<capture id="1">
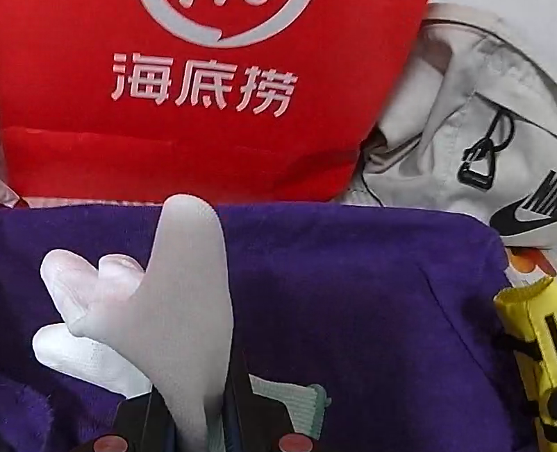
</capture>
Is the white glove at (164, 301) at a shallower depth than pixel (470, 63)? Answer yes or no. Yes.
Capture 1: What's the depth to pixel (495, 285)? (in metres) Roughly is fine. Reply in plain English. Measured from the camera, pixel (495, 285) is 0.28 m away.
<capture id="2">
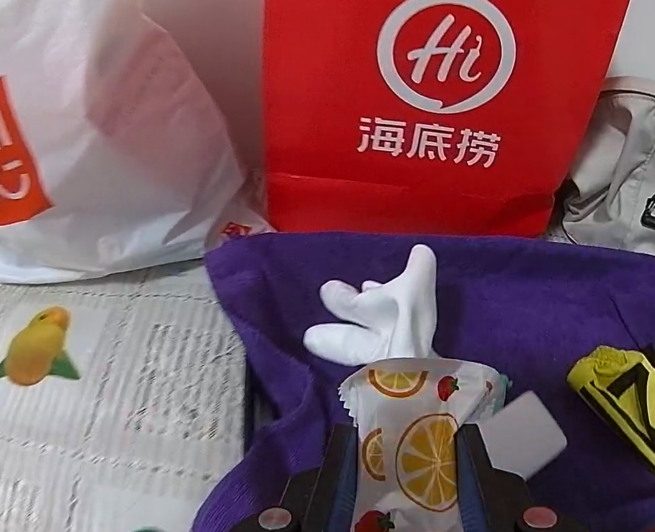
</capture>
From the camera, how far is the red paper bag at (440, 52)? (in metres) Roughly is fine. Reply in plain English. The photo places the red paper bag at (440, 52) at a depth of 0.24 m.
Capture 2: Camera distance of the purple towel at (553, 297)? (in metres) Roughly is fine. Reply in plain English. The distance from the camera to the purple towel at (553, 297) comes out to 0.30 m.
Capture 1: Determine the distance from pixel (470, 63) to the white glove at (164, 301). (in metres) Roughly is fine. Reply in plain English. The estimated distance from the white glove at (164, 301) to pixel (470, 63) is 0.27 m.
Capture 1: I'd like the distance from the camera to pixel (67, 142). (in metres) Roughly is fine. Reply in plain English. The range from the camera to pixel (67, 142) is 0.22 m.
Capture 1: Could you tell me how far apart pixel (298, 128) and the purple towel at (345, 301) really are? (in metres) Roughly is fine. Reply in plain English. A straight line from pixel (298, 128) to the purple towel at (345, 301) would be 0.11 m long.
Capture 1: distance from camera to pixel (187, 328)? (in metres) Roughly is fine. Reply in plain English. The distance from the camera to pixel (187, 328) is 0.09 m.
